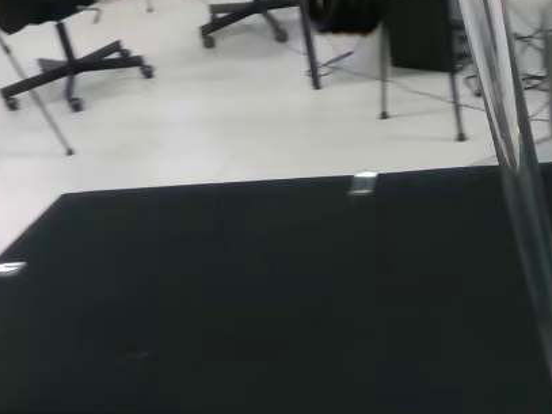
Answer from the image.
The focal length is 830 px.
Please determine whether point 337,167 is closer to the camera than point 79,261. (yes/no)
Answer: no
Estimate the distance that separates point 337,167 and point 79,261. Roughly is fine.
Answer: approximately 1.8 m
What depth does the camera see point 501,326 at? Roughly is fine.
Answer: approximately 0.6 m
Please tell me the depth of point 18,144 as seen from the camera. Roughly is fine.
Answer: approximately 3.3 m
